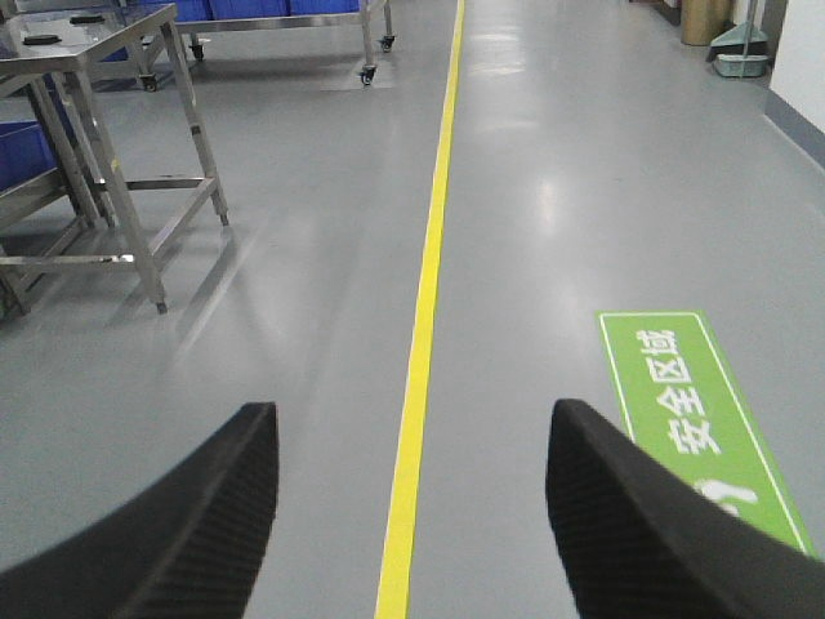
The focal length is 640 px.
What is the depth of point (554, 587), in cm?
117.1
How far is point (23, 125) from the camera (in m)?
2.313
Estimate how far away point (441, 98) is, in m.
3.545
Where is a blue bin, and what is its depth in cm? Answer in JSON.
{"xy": [27, 142], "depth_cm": 229.6}
